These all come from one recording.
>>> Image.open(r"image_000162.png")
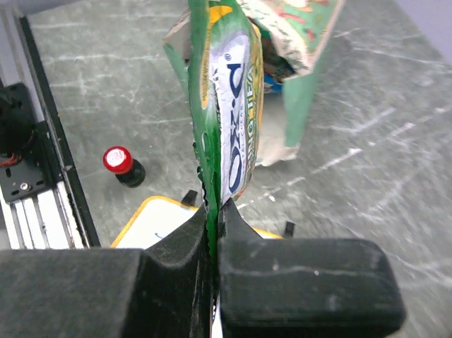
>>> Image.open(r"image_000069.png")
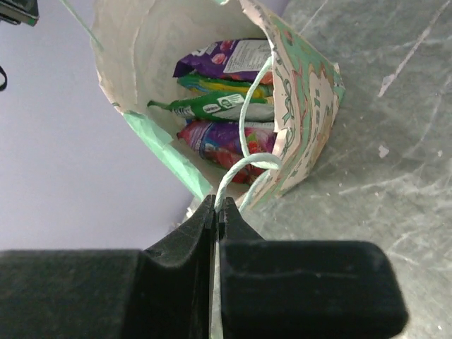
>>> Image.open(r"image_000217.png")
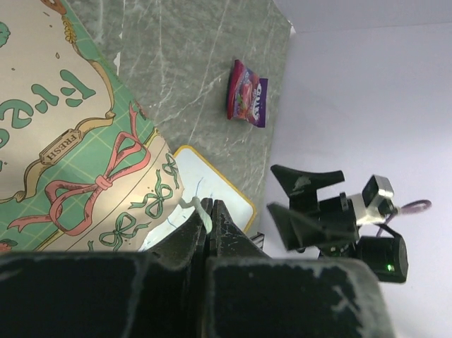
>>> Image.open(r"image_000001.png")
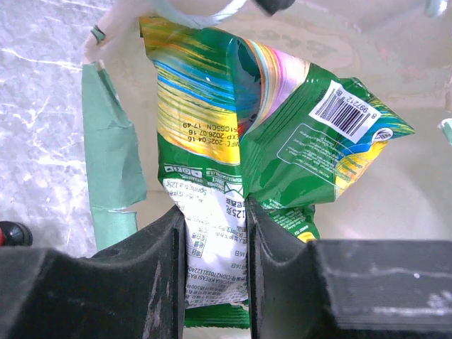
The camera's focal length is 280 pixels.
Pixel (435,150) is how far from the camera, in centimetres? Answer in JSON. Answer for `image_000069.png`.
{"estimate_cm": 25.6}
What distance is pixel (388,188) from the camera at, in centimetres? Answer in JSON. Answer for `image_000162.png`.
{"estimate_cm": 44.2}
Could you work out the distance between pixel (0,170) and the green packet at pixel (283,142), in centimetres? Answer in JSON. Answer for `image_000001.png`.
{"estimate_cm": 32.9}
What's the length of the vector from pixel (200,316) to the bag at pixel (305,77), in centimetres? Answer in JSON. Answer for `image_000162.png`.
{"estimate_cm": 28.2}
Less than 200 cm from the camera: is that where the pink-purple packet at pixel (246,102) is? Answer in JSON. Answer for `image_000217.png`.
{"estimate": true}
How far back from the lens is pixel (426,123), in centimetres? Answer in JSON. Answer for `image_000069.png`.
{"estimate_cm": 26.6}
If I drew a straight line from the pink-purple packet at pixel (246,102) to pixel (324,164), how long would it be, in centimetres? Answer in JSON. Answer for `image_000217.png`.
{"estimate_cm": 36.4}
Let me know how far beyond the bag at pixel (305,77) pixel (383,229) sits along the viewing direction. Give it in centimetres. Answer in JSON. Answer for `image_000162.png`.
{"estimate_cm": 11.8}
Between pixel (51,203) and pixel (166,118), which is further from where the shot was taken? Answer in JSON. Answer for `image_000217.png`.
{"estimate": "pixel (166,118)"}
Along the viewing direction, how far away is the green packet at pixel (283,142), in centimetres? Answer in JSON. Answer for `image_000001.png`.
{"estimate_cm": 13.5}
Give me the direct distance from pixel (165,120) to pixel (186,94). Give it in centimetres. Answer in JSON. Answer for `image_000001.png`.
{"estimate_cm": 1.4}
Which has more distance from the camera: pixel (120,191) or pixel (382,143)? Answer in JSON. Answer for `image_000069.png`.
{"estimate": "pixel (120,191)"}
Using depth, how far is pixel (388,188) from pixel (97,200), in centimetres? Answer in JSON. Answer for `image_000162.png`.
{"estimate_cm": 45.3}
